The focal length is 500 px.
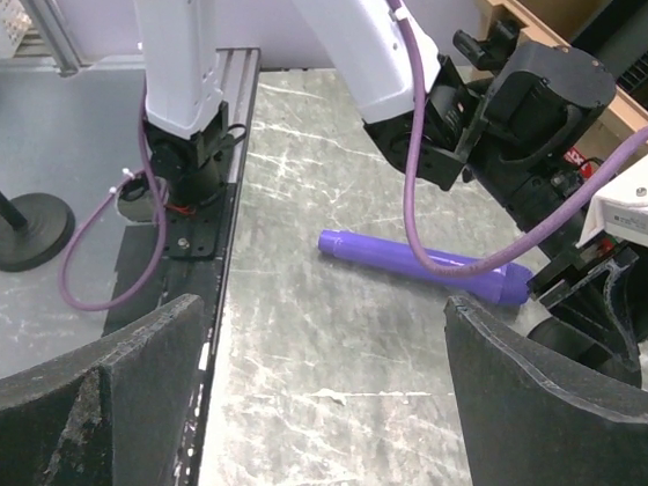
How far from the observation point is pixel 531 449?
0.261ft

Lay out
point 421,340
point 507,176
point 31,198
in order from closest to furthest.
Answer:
1. point 507,176
2. point 421,340
3. point 31,198

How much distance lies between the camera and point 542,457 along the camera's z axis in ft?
0.247

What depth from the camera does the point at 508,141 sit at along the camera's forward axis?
36.4cm

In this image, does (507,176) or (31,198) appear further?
(31,198)

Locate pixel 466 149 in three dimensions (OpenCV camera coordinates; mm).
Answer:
(108, -70, 375)

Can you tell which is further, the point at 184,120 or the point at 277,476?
the point at 184,120

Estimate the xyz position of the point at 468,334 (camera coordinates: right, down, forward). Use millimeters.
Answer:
(35, 22, 120)

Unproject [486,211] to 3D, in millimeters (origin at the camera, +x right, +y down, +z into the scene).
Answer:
(200, -39, 611)

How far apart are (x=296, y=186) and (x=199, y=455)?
33.5 centimetres

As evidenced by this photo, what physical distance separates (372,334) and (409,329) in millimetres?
40

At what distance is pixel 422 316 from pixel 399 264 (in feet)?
0.201

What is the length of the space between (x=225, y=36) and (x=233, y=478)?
0.648m

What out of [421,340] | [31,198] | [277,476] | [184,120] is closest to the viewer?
[277,476]

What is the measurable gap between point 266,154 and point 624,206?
0.485 meters

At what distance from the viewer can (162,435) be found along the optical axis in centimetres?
11.9

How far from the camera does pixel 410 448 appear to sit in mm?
463

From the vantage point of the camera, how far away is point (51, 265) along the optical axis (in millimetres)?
597

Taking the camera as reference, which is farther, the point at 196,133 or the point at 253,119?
the point at 253,119

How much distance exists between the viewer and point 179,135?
50.8 centimetres

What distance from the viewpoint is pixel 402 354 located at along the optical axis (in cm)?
51.6

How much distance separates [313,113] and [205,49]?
295mm

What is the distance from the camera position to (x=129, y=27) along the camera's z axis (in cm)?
78.9
